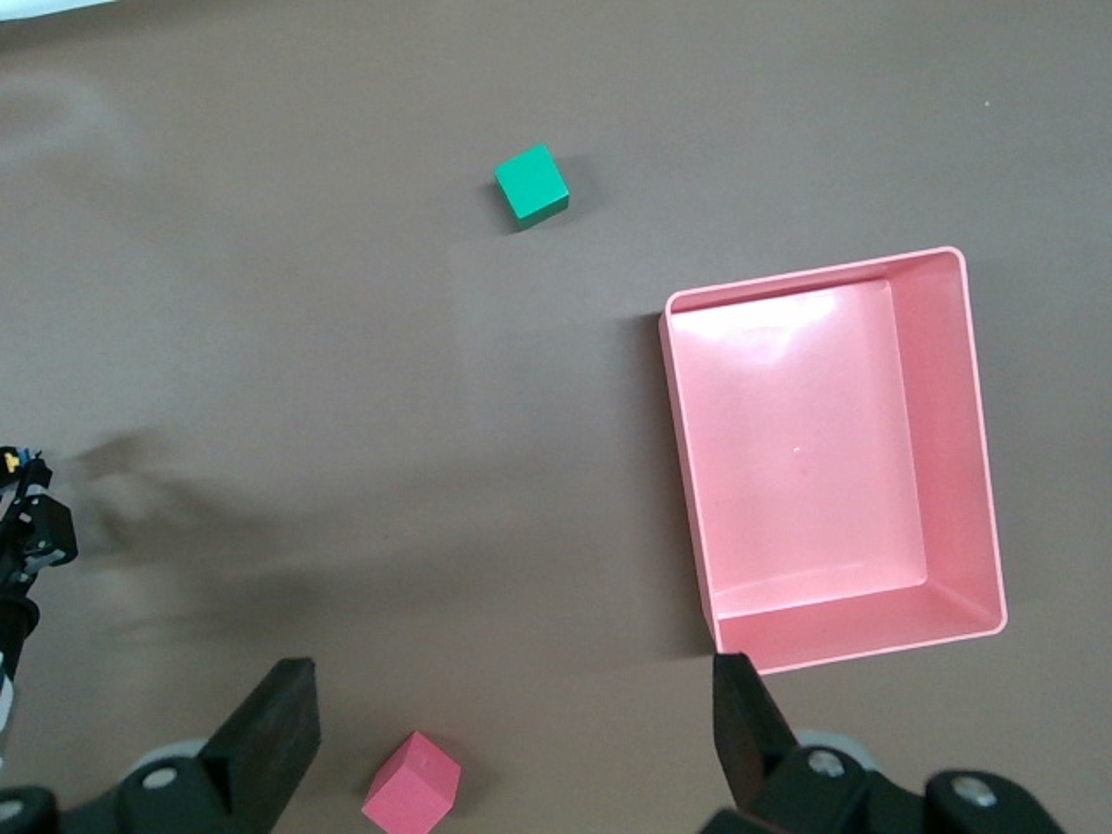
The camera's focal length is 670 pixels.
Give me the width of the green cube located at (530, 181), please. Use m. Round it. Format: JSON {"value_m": 0.05}
